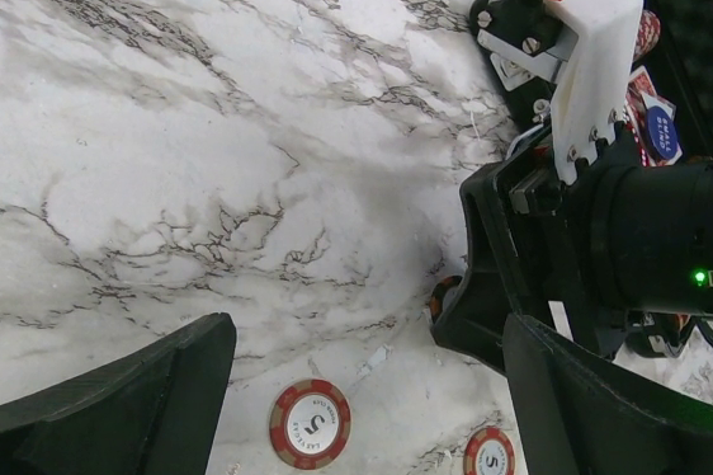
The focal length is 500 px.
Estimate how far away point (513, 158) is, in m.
0.18
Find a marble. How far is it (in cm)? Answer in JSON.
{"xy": [242, 136], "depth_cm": 23.4}
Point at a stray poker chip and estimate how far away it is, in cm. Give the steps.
Location: (311, 417)
Opposite edges: (310, 380), (310, 469)
Size in the image = 469 - 380 = 89 px
Real size ≈ 3.9 cm
Distance from the camera = focal length · real size / size in the image = 500 · 3.9 / 89 = 21.9 cm
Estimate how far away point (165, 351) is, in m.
0.11
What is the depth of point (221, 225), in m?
0.22
